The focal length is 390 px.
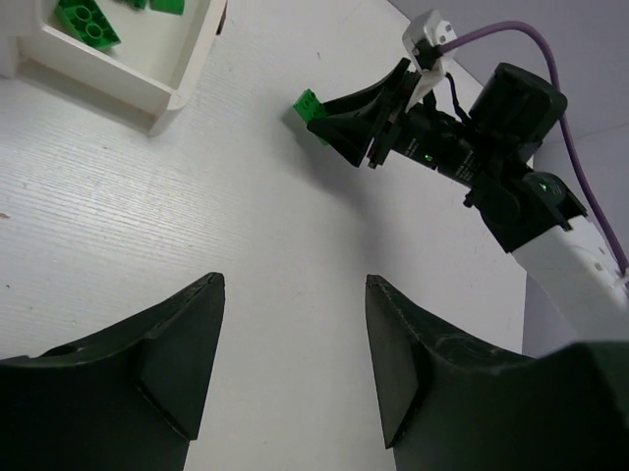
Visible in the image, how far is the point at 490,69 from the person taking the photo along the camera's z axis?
0.710 m

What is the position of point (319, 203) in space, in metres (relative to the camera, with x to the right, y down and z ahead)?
(0.017, -0.046, 0.503)

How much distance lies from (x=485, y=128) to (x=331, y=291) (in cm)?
26.1

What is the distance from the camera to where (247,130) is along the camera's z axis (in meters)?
0.452

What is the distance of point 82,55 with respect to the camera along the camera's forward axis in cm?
30.1

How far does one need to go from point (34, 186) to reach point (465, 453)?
0.382m

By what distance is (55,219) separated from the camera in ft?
1.104

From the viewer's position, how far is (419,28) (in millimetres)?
326

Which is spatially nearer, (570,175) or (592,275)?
(592,275)

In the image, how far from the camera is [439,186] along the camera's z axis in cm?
65.2

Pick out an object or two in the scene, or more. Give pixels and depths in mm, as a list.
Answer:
- low tray (167, 93): 328 mm

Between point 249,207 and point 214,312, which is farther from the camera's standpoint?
point 249,207

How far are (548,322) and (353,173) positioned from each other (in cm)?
55.9

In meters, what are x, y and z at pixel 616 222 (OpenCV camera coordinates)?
(0.605, -0.033, 0.746)

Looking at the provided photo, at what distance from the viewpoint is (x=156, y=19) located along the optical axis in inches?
15.76

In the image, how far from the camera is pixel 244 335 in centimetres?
42.8

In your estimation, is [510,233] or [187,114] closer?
[510,233]

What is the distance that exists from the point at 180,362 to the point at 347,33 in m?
0.572
